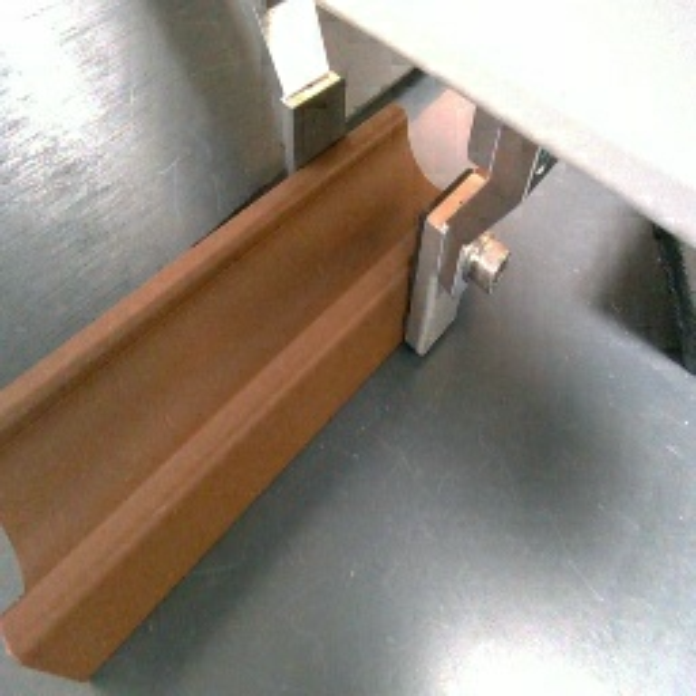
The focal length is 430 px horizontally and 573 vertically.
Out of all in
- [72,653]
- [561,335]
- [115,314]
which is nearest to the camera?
[72,653]

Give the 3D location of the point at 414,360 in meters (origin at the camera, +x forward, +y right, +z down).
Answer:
(0.138, 0.024, 0.002)

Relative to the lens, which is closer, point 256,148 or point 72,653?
point 72,653

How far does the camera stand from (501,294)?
0.150 m

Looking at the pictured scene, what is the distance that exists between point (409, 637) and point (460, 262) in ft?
0.243

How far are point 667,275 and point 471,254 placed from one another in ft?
0.189

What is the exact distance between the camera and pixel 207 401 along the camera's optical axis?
122 millimetres

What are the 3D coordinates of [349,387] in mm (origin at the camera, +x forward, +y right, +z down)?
(127, 3, 8)

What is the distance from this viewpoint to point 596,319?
5.60 inches

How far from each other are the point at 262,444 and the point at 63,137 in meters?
0.102

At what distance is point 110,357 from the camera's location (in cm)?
11.6

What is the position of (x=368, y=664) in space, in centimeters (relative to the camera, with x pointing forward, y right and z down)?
(9.6, 0.7, 5.4)

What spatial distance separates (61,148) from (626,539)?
7.32 inches

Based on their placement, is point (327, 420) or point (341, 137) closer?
point (327, 420)

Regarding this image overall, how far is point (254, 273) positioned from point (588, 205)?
0.136m

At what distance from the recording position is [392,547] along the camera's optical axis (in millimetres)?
109

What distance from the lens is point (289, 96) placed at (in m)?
0.139

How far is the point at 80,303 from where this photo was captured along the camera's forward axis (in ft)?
0.444

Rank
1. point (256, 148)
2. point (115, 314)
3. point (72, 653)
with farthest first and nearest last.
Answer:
point (256, 148)
point (115, 314)
point (72, 653)

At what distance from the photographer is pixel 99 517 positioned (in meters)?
0.106

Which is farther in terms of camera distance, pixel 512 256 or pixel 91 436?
pixel 512 256

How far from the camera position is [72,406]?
0.368 ft

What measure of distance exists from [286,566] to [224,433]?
0.030 m
